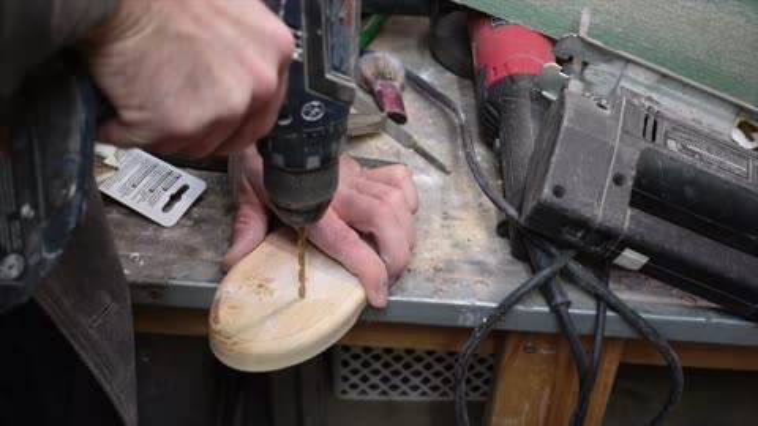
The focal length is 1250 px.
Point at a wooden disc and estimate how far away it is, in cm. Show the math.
Position in the image: (278, 306)
Opposite edges: (210, 338), (354, 276)
Size in the image = √((354 − 210)² + (338 − 276)²) = 157 px
True size ≈ 12.2 cm
Depth = focal length × true size / size in the image = 1250 × 12.2 / 157 = 97.1 cm
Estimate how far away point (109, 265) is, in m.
0.960
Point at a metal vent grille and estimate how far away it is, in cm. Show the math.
Position in the image: (405, 374)
Opposite edges: (332, 371), (490, 377)
Size in the image = √((490 − 332)² + (377 − 371)²) = 158 px
True size ≈ 15.2 cm
Depth = focal length × true size / size in the image = 1250 × 15.2 / 158 = 120.3 cm
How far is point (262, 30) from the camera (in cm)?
77.5
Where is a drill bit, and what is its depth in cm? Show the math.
Position in the image: (300, 259)
Opposite edges: (300, 227), (302, 297)
Size in the image = √((302 − 300)² + (297 − 227)²) = 70 px
True size ≈ 5.5 cm
Depth = focal length × true size / size in the image = 1250 × 5.5 / 70 = 98.2 cm
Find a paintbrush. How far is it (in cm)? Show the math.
Position in the image: (384, 82)
Opposite edges: (370, 52), (403, 123)
Size in the image = √((403 − 370)² + (123 − 52)²) = 78 px
True size ≈ 7.8 cm
Depth = focal length × true size / size in the image = 1250 × 7.8 / 78 = 125.0 cm
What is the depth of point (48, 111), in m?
0.748
